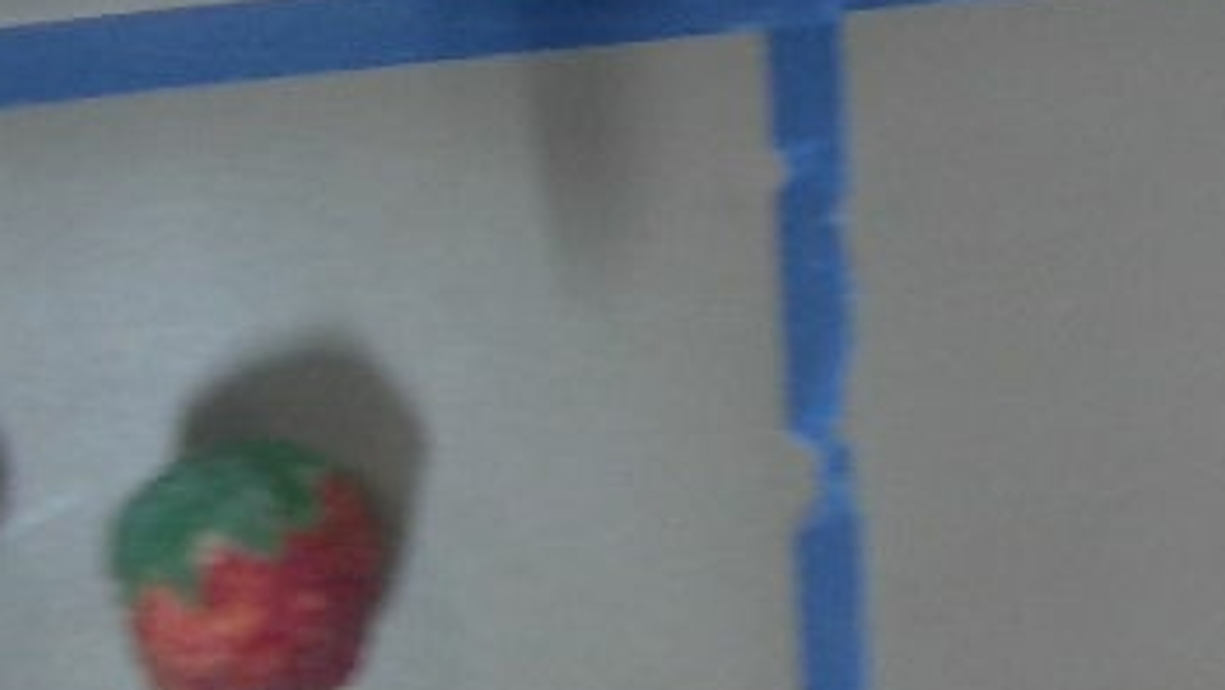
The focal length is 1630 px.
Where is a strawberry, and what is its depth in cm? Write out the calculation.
Pixel: (246, 558)
Opposite edges: (121, 595), (383, 551)
Apparent span = √((383 - 121)² + (595 - 551)²) = 266 px
Physical span ≈ 3.1 cm
Depth = focal length · physical span / apparent span = 1630 · 3.1 / 266 = 19.0 cm
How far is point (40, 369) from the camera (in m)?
0.209
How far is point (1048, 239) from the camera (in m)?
0.214
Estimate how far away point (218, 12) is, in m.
0.198
